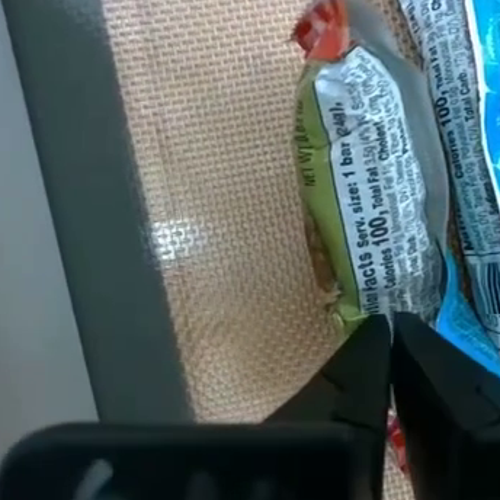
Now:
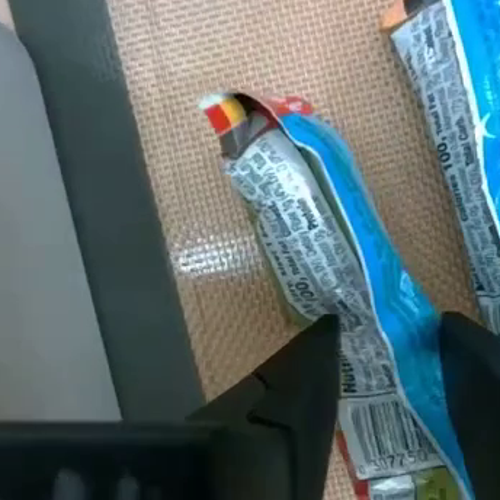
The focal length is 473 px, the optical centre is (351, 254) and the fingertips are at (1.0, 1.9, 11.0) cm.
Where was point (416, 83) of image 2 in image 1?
[417, 35]
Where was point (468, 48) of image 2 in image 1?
out of view
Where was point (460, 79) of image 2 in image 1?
[465, 32]
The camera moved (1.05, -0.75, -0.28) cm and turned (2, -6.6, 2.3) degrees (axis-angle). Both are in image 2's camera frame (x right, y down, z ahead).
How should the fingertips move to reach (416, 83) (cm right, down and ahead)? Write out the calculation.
In image 1: (417, 35)
Lens distortion: small
Corrected for the turn = (417, 35) rotated by (-2, 6.6, -2.3) degrees = (464, 47)
Parallax in x = 464 - 416 = 48 px
Pixels from centre = 464 - 351 = 113 px
Depth = (focal length * move right - pixels from centre * move ahead) / parallax = (473 * 1.05 - 113 * (-0.28)) / 48 = (496.65 - (-31.64)) / 48 = 528.29 / 48 = 11.0 cm
Right of the camera = (x - centre x) * depth / focal length = (416 - 351) * 11.0 / 473 = 1.5 cm
Down from the camera = (y - centre y) * depth / focal length = (83 - 254) * 11.0 / 473 = -4.0 cm
Offset = (right, down, depth) - fingertips = (1.5, -4.0, 11.0) - (1.0, 1.9, 11.0) = (0.5, -5.9, 0.0) cm
Between the fingers? no
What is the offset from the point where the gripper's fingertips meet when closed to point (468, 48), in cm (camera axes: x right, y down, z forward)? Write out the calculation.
In image 1: out of view, so can't triangulate
Estimated depth: about 10.0 cm
Right of the camera = (x - centre x) * depth / focal length = (468 - 351) * 10.0 / 473 = 2.5 cm
Down from the camera = (y - centre y) * depth / focal length = (48 - 254) * 10.0 / 473 = -4.4 cm
Offset = (right, down, depth) - fingertips = (2.5, -4.4, 10.0) - (1.0, 1.9, 11.0) = (1.5, -6.3, -1.0) cm
Between the fingers? no
